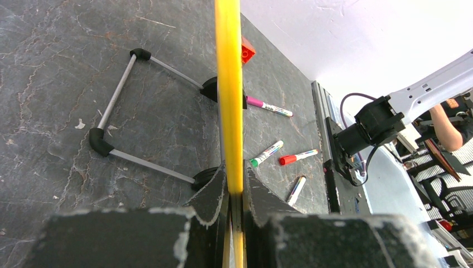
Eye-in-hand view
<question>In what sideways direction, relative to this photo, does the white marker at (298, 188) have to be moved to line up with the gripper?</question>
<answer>left</answer>
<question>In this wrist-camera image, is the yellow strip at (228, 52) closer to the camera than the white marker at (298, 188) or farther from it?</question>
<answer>closer</answer>
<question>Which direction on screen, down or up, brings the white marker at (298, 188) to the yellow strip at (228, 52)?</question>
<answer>up</answer>
